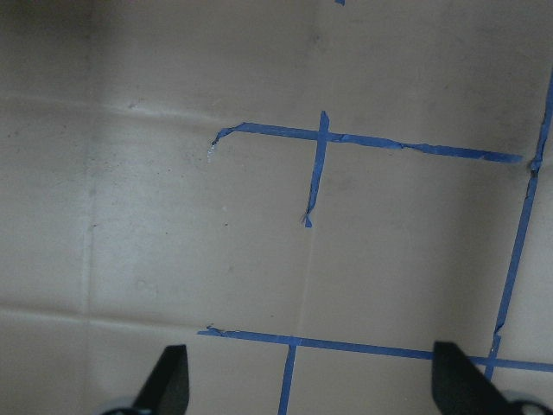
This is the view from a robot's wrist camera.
Find the real distance, not the image one, between the spot at pixel (525, 225) and the spot at pixel (283, 395). I need it in centimeters. Answer in JSON.
Answer: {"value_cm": 34.5}
distance from camera to the spot at pixel (151, 233)? I need it in centimeters. Answer in JSON.
Answer: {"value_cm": 45.4}
If I'm looking through this camera, how far away is the spot at pixel (492, 168)? I need it in centimeters. Answer in JSON.
Answer: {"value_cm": 44.1}
How far is the spot at pixel (525, 225) from me, looking through this camera? I need it in centimeters. Answer in JSON.
Answer: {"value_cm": 45.2}
Based on this photo, what's the distance between the spot at pixel (265, 296) and the spot at pixel (151, 233)? I need it in centimeters. Answer in JSON.
Answer: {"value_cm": 14.8}
Find the distance between the spot at pixel (348, 402) and the camera. I need it in centimeters. Answer in JSON.
Answer: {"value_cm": 49.0}
Say the depth of the spot at pixel (301, 268). I need it in centimeters. Answer in JSON.
Answer: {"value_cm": 46.1}
From where this photo was taken, how far away is the spot at pixel (265, 296)? I need it in centimeters. Answer in JSON.
Answer: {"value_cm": 46.6}
